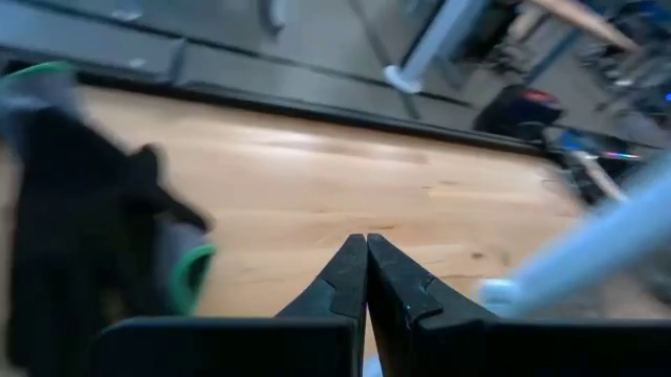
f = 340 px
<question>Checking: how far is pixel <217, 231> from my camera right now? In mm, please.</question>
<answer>roughly 305 mm</answer>
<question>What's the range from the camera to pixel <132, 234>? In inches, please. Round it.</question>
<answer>roughly 10 in</answer>
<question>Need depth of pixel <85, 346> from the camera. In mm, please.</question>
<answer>roughly 199 mm</answer>
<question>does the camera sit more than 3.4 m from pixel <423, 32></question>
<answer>no</answer>
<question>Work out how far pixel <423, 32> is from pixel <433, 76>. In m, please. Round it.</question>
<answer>roughly 0.56 m</answer>
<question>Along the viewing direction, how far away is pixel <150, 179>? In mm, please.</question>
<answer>roughly 279 mm</answer>
